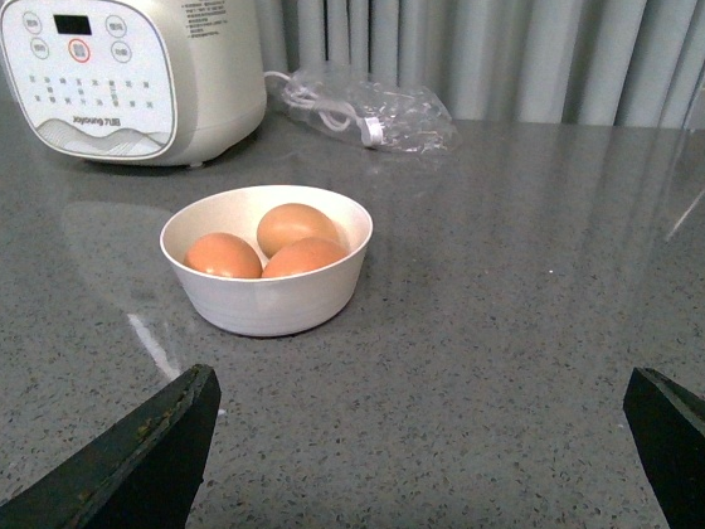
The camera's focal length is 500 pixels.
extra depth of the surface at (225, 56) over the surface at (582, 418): 0.238 m
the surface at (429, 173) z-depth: 0.502 m
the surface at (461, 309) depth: 0.300 m
